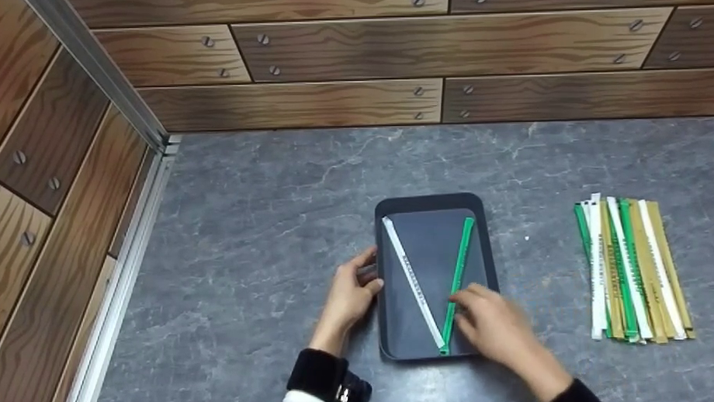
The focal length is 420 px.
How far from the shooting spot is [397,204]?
28.18 inches

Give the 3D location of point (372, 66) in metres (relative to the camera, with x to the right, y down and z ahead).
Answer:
(0.029, -0.242, 0.765)

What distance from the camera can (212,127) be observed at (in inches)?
36.46

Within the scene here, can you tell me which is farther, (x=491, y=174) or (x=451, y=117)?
(x=451, y=117)

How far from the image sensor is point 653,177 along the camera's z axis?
0.726m

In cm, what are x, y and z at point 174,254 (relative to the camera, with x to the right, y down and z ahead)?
(-31.7, 9.4, 76.9)

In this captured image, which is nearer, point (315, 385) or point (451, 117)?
point (315, 385)

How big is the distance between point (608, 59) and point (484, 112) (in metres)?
0.233

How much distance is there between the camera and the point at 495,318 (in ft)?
1.698

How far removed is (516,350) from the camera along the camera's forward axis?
19.37 inches

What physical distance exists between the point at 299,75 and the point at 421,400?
1.932 ft

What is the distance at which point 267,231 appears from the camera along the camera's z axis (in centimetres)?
76.7

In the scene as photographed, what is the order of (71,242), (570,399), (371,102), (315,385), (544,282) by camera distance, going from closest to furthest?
(570,399) → (315,385) → (544,282) → (71,242) → (371,102)

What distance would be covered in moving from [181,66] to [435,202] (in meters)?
0.517

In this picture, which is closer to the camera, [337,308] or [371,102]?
[337,308]

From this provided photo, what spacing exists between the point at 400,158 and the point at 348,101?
0.523 feet

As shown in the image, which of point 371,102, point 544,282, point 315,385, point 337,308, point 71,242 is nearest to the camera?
point 315,385

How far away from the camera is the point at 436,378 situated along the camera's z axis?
0.601 meters

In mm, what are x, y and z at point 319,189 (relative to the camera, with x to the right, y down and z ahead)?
(-69, -21, 799)

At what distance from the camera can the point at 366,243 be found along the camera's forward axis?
2.401ft

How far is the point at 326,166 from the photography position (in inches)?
32.43

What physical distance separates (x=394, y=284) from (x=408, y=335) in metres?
0.085

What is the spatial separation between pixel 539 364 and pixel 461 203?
30.1 cm
